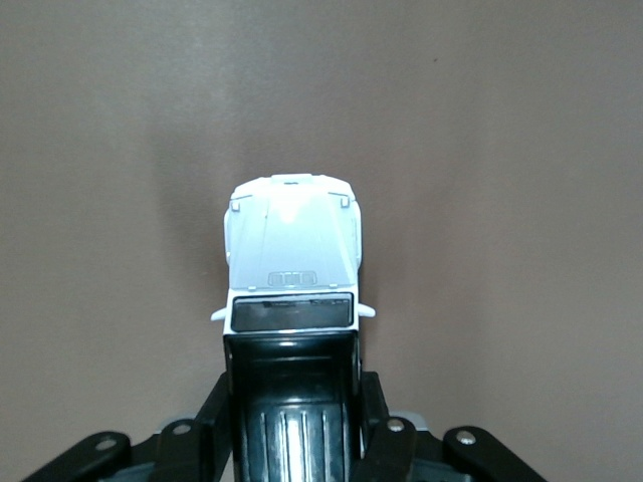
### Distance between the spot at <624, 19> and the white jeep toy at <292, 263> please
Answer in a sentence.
The 3D distance between the spot at <624, 19> and the white jeep toy at <292, 263> comes to 19.1 cm.

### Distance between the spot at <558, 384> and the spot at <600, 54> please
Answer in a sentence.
The 3D distance between the spot at <558, 384> and the spot at <600, 54> comes to 16.2 cm.

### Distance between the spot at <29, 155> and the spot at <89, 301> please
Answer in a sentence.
The 3D distance between the spot at <29, 155> and the spot at <89, 301> comes to 6.6 cm.

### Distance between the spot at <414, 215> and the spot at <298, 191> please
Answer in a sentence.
The 3D distance between the spot at <414, 215> and the spot at <298, 191> comes to 6.5 cm.

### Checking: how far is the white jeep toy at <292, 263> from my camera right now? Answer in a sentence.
The range from the camera to the white jeep toy at <292, 263> is 13.6 cm.

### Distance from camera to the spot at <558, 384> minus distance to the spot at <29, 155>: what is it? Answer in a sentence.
With the spot at <29, 155> set to zero depth, the spot at <558, 384> sits at 3.7 cm.

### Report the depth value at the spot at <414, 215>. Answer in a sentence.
In camera coordinates, the spot at <414, 215> has a depth of 18.0 cm.

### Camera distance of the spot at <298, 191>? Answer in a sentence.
Seen from the camera, the spot at <298, 191> lies at a depth of 14.0 cm.

